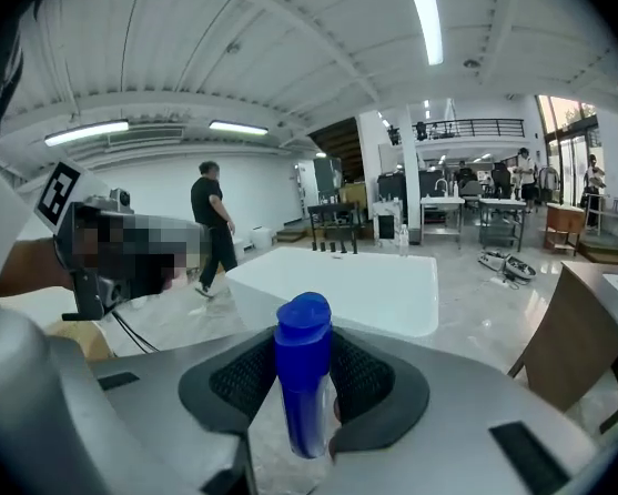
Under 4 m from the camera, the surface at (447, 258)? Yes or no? yes
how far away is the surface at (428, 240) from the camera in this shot around 2.79 m
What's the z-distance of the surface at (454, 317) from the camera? around 1.08 m
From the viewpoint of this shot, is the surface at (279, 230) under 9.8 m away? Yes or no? yes
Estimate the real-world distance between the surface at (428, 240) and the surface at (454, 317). around 2.14 m
